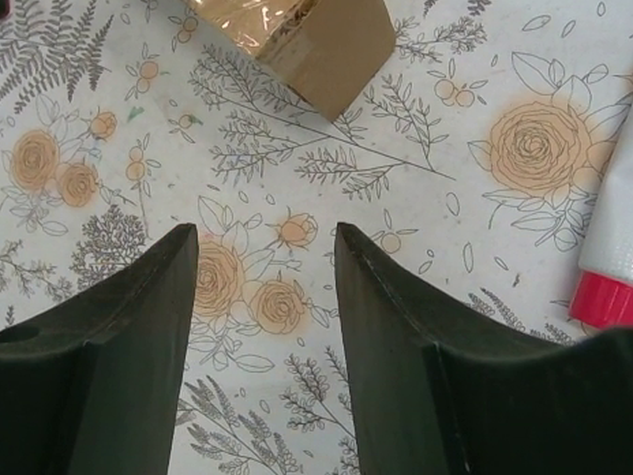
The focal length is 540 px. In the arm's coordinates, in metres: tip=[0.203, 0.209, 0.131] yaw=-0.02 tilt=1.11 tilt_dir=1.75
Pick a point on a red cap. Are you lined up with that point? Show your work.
Red cap: pixel (615, 300)
Going straight down, the gripper lands at: (362, 253)
Offset right in the picture ~ 0.098 m
Offset up in the picture ~ -0.020 m
Picture right, in the arm's axes = (cos(yaw), sin(yaw)) = (cos(-0.02), sin(-0.02)) = (1.000, -0.020)
Picture up, in the arm's axes = (-sin(yaw), cos(yaw)) = (0.020, 1.000)
Move = offset right * picture right + offset up * picture up = 0.098 * (1.000, -0.020) + (-0.020) * (0.020, 1.000) = (0.098, -0.022) m
Target = tip + move = (0.203, 0.209) + (0.098, -0.022) = (0.301, 0.187) m
Length of the move = sqrt(0.098**2 + (-0.022)**2) = 0.100 m
Lined up (within 0.02 m)? 0.100 >= 0.02, so no
